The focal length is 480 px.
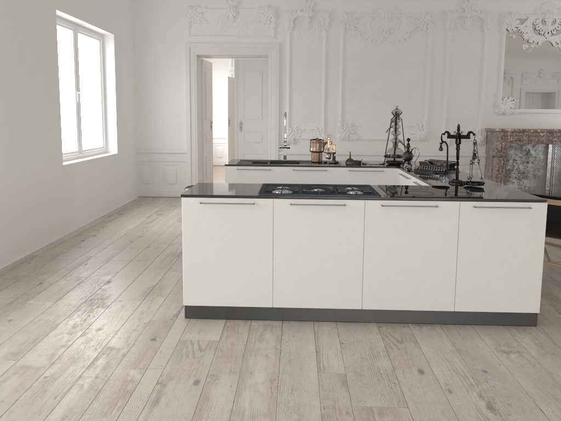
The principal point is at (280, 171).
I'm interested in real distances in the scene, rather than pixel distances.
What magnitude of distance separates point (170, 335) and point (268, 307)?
2.24ft

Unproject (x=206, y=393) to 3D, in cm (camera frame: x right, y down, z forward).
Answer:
(-38, 114, 250)

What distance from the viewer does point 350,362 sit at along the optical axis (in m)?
2.83

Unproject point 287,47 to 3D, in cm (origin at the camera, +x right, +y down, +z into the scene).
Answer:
(12, -205, 801)

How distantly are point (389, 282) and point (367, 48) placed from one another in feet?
17.9

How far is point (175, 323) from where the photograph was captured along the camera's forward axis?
3.34 m

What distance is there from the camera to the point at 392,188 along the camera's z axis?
11.7 feet

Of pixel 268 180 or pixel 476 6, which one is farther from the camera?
pixel 476 6

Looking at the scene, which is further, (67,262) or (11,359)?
(67,262)

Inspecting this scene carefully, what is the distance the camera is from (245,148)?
8.80 metres

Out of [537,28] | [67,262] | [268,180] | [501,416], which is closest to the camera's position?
[501,416]

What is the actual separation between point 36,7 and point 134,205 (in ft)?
11.0

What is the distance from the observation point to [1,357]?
2848mm

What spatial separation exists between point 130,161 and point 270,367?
5.89 metres

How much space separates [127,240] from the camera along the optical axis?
18.1 ft

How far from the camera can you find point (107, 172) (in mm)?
7013

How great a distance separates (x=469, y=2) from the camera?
25.6 ft

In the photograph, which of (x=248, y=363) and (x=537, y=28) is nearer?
(x=248, y=363)

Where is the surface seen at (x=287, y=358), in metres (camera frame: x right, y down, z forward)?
(0.04, 1.10, 2.87)

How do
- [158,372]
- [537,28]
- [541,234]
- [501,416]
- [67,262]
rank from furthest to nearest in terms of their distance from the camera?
[537,28] > [67,262] > [541,234] > [158,372] > [501,416]

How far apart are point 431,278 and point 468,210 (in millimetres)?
521

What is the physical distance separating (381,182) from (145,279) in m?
2.65

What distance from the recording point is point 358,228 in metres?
3.28
